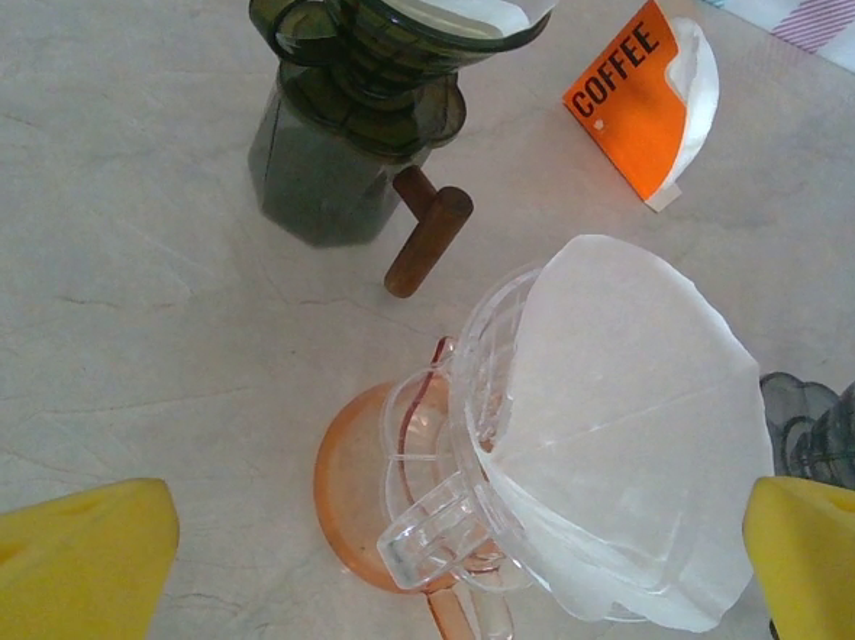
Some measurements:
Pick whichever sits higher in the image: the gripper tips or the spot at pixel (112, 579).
the gripper tips
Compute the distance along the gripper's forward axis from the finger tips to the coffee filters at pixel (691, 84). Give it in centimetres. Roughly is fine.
37
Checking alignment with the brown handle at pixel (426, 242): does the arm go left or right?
left
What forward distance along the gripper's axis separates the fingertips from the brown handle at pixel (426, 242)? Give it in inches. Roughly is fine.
8
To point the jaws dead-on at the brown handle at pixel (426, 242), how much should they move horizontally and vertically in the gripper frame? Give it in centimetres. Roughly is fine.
1 left, 3 down
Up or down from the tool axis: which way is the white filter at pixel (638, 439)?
down
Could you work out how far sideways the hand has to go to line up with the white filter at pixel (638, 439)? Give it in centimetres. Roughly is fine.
6 right
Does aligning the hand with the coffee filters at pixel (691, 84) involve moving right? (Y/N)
Y
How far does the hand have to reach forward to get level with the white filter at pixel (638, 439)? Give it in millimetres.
84
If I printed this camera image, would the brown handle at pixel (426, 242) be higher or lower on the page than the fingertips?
higher
